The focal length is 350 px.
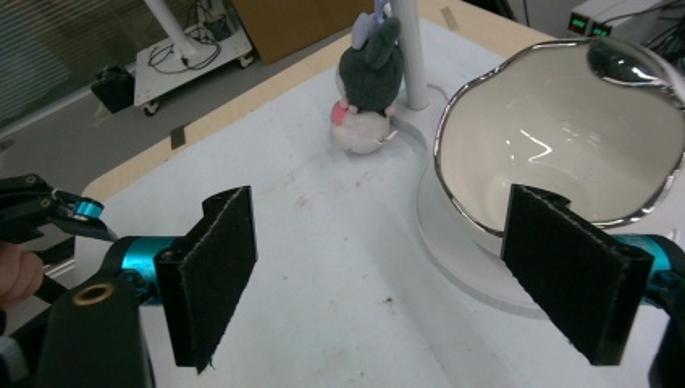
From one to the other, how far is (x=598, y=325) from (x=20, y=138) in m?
2.823

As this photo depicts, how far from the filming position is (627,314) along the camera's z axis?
0.219ft

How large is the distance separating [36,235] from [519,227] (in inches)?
12.76

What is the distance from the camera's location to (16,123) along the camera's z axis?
2165 mm

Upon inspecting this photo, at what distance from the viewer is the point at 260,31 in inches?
64.98

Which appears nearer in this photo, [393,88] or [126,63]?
[393,88]

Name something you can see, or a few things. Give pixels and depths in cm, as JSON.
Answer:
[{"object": "white pole", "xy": [407, 49], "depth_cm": 29.7}]

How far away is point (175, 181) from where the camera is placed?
15.92 inches

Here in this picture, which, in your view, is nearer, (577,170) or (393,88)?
(577,170)

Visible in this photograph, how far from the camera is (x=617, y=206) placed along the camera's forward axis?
194 mm

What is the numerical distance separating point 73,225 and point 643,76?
0.347 metres

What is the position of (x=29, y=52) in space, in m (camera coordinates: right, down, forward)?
(-1.808, -0.816, 2.023)

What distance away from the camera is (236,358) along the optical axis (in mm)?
257

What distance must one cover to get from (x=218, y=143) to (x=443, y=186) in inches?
12.03

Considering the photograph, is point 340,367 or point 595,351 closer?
point 595,351

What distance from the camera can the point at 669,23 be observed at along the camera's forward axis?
1.129 m

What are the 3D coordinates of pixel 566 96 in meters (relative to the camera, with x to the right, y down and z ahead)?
(0.140, -0.061, 0.218)

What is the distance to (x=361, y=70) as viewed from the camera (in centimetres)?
28.1
